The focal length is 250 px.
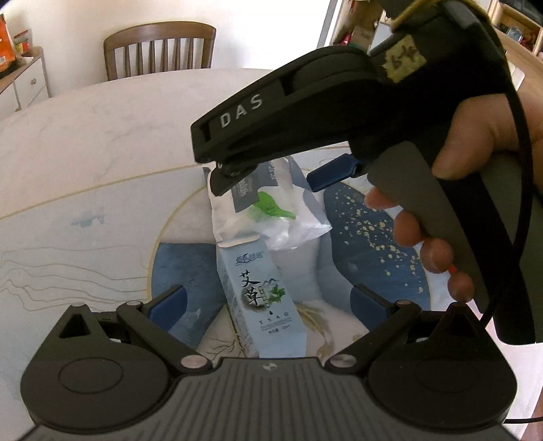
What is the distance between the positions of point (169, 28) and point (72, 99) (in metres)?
0.680

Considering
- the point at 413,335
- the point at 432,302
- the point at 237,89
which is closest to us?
the point at 413,335

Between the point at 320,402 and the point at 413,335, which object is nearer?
the point at 320,402

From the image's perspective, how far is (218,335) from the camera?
0.154 meters

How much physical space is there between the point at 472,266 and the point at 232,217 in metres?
0.157

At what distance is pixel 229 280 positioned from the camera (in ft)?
0.484

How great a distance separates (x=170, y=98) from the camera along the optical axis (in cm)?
32.9

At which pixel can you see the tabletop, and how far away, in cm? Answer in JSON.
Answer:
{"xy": [102, 153], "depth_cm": 23.5}

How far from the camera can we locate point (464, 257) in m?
0.097

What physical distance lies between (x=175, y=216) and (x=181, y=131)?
0.440ft

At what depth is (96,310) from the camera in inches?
5.60

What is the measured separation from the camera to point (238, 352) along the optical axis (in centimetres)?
14.9

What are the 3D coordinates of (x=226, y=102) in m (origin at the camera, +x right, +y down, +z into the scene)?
(-0.019, -0.054, 0.101)

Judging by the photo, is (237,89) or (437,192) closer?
(437,192)

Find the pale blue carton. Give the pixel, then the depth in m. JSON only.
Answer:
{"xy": [261, 299], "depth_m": 0.141}

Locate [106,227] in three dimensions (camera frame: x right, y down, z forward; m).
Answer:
(-0.138, 0.001, 0.184)

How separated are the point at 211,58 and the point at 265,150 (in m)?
1.018

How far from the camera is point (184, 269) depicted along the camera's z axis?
17.8 centimetres

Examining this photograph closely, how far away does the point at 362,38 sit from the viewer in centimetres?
196.4
